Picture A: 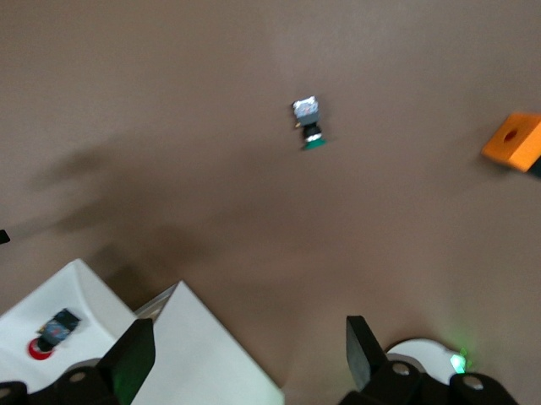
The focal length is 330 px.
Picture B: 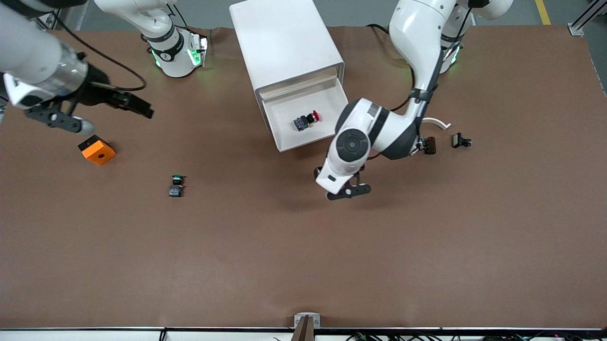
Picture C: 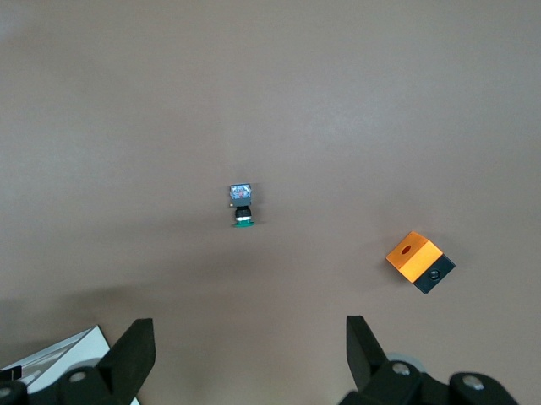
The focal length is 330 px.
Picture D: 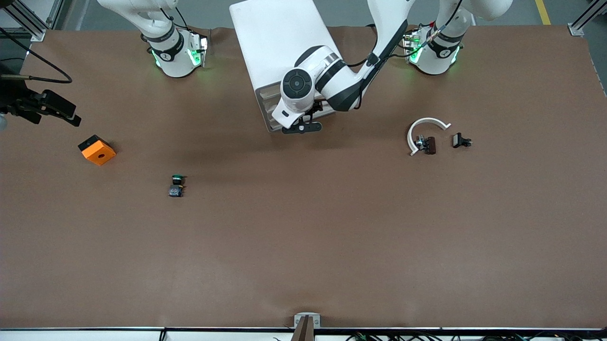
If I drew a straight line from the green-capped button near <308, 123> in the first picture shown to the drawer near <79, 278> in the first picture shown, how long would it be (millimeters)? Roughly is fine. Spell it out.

four hundred nineteen millimetres

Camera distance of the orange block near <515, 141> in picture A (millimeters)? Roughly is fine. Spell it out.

four hundred seventy-seven millimetres

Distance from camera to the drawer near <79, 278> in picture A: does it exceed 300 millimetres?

yes

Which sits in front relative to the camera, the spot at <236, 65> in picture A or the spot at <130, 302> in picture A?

the spot at <236, 65> in picture A

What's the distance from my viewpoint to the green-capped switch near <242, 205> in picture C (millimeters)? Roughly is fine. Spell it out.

five hundred ninety-two millimetres

